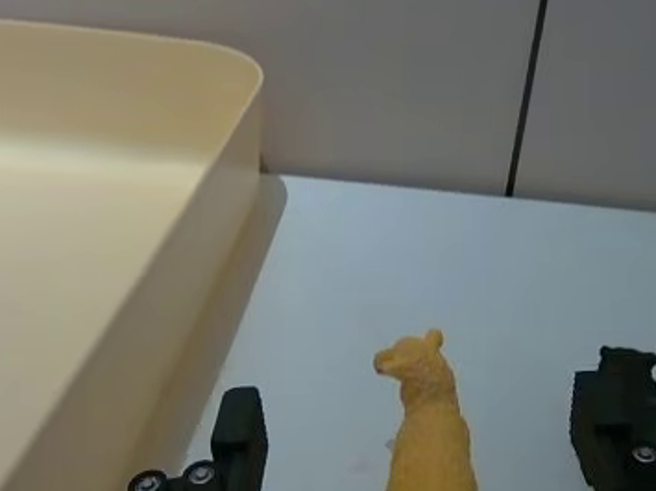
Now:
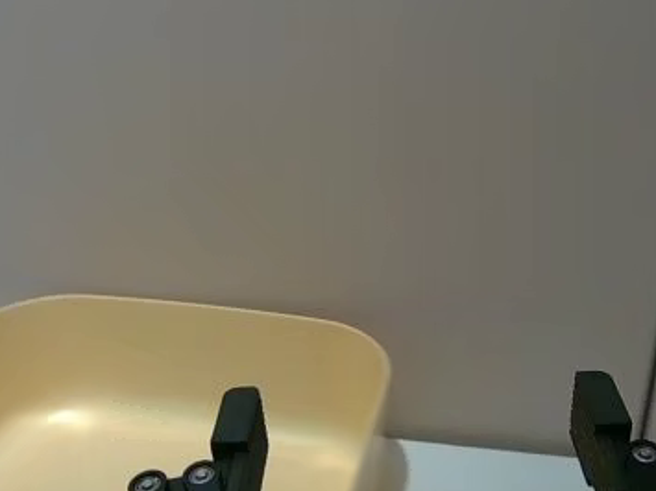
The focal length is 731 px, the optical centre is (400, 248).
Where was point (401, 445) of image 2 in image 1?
[282, 180]
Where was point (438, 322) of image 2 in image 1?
[316, 49]
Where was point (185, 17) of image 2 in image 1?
out of view
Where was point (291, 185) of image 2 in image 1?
out of view
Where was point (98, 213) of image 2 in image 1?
out of view
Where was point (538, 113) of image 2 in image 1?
out of view
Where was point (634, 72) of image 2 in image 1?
out of view
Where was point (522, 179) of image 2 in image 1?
out of view
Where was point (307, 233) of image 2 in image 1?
out of view
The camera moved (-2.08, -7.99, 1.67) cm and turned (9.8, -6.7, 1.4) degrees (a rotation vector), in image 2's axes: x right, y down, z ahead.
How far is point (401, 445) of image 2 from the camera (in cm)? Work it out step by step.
Same point in image 1: (282, 180)
Lens distortion: small
Without the rotation = (282, 180) rotated by (-9.8, 6.7, -1.4) degrees = (369, 307)
Disparity in y = 307 - 445 = -138 px
Pixels from centre = 307 - 248 = 59 px
Depth = (focal length * move down - pixels from centre * move ahead) / disparity = (731 * (-7.99) - 59 * 1.67) / (-138) = (-5840.69 - 98.53) / (-138) = -5939.22 / (-138) = 43.0 cm
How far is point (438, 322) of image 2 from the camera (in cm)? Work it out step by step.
Same point in image 1: (316, 49)
Lens distortion: small
Without the rotation = (316, 49) rotated by (-9.8, 6.7, -1.4) degrees = (400, 181)
Disparity in y = 181 - 322 = -141 px
Pixels from centre = 181 - 248 = -67 px
Depth = (focal length * move down - pixels from centre * move ahead) / disparity = (731 * (-7.99) - (-67) * 1.67) / (-141) = (-5840.69 - (-111.89)) / (-141) = -5728.8 / (-141) = 40.6 cm
